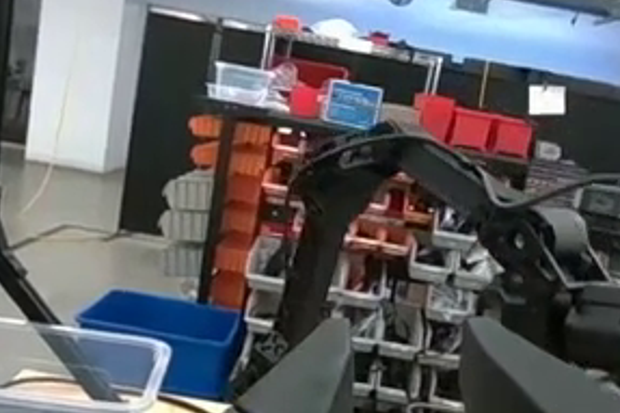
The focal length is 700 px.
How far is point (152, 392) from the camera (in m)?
0.680
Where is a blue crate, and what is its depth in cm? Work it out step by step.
Location: (355, 100)
Edges: (327, 100), (378, 110)
Apparent span = √((378 - 327)² + (110 - 100)²) = 52 px
Real span ≈ 17.9 cm
Distance = focal length · real span / apparent span = 700 · 17.9 / 52 = 241.0 cm
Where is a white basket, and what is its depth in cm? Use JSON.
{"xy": [191, 187], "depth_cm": 294.4}
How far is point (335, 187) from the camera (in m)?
0.724
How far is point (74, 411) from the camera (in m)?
0.644
